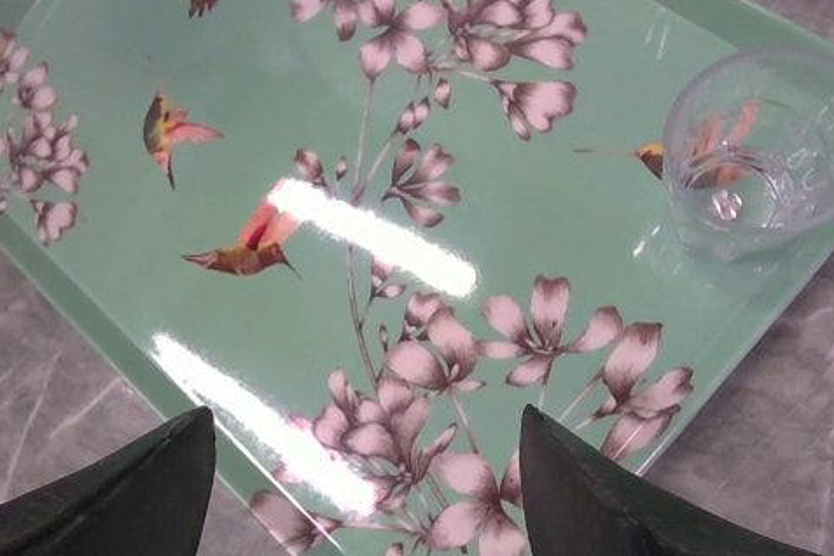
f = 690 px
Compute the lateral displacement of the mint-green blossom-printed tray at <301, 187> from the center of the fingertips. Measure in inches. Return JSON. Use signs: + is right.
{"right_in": -1.6}
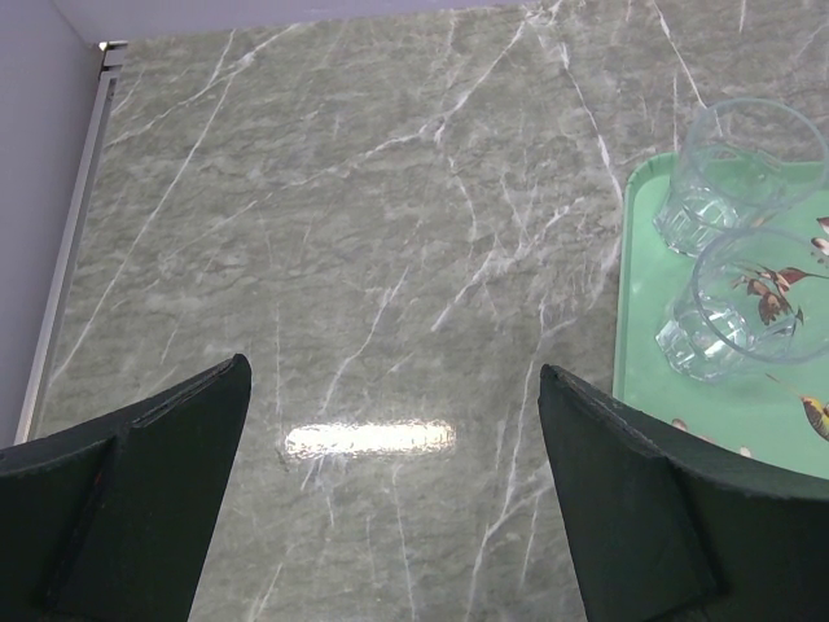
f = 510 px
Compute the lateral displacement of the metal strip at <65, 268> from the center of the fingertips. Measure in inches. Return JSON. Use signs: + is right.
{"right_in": -12.3}
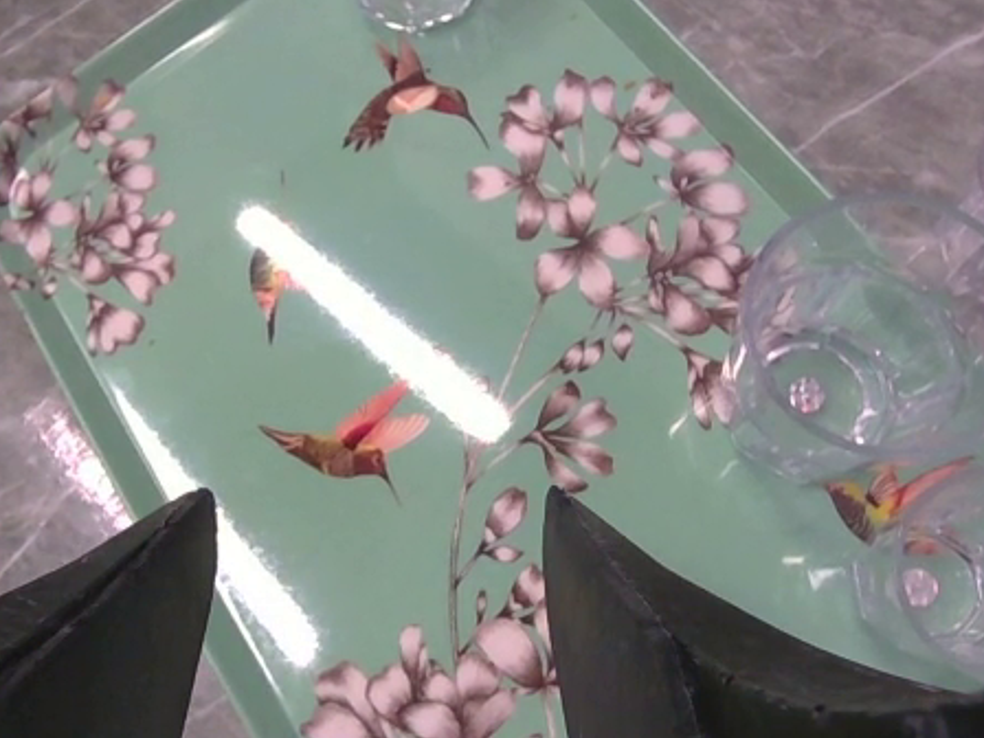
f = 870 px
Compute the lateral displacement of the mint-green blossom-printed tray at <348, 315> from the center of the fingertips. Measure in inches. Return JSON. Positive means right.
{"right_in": -0.8}
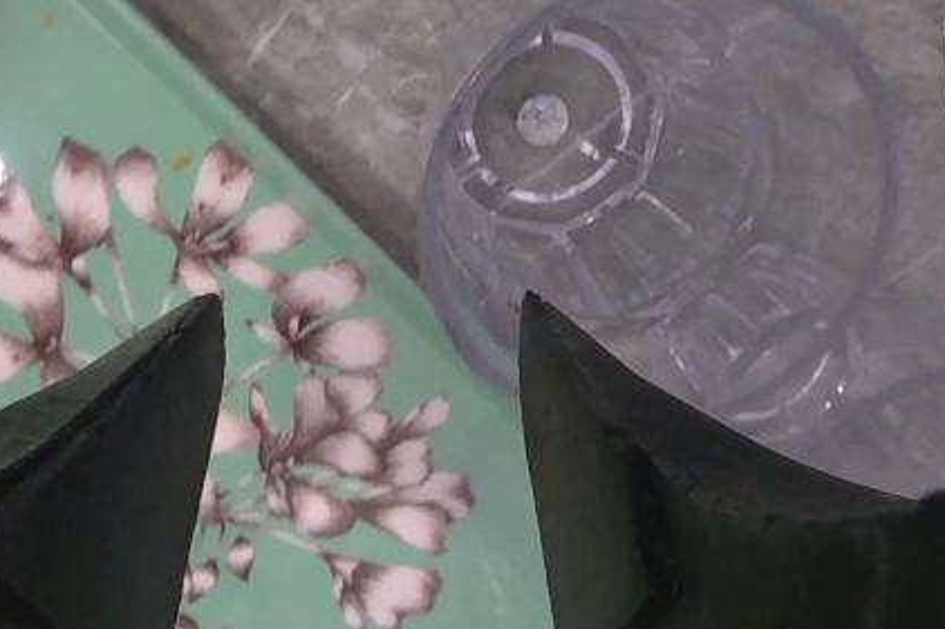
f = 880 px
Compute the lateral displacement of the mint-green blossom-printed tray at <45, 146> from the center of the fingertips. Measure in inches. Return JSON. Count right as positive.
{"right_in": -3.3}
